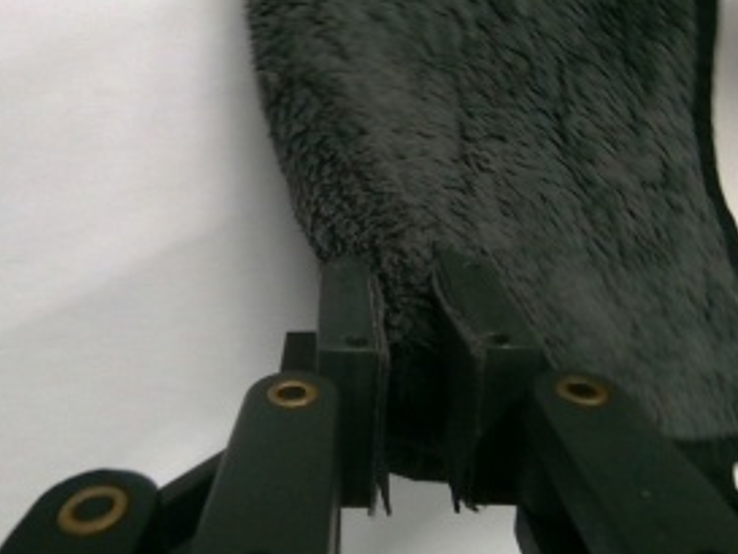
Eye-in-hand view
the towel at (520, 147) depth (from camera): 0.15 m
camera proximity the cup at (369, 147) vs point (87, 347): not in view
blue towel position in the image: no blue towel visible
